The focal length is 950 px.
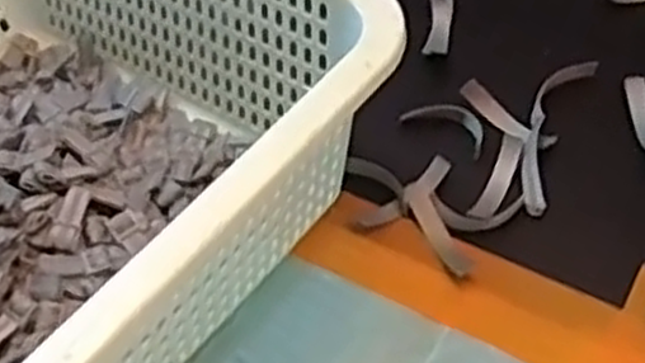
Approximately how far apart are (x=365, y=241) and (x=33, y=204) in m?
0.139

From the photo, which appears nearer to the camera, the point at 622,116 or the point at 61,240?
the point at 61,240

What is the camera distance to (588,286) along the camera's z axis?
389 mm

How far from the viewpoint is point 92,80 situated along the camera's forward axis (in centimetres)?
48.3

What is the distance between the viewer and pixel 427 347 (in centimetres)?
37.6

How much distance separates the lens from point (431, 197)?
421mm

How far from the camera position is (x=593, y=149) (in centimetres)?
43.3

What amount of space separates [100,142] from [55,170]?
3.1cm

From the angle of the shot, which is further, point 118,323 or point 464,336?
point 464,336

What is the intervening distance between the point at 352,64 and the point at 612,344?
0.496 ft

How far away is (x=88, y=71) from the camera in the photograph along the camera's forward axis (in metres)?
0.488

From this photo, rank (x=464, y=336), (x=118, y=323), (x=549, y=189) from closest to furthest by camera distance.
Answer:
(x=118, y=323), (x=464, y=336), (x=549, y=189)

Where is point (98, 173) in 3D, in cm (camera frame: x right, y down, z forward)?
(-9.6, -0.4, 41.3)

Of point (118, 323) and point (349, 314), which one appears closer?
point (118, 323)

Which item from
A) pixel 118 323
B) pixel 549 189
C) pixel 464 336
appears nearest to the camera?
pixel 118 323

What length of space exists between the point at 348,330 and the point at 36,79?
0.703 feet

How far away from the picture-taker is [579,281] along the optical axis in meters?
0.391

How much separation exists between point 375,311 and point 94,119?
0.529 feet

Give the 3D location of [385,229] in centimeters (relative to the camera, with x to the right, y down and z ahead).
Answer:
(2.7, 2.1, 41.4)

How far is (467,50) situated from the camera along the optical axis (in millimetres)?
491

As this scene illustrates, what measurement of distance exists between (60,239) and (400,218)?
5.64 inches

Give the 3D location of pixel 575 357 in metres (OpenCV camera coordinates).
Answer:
(0.098, 0.068, 0.368)

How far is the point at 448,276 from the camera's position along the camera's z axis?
397 mm
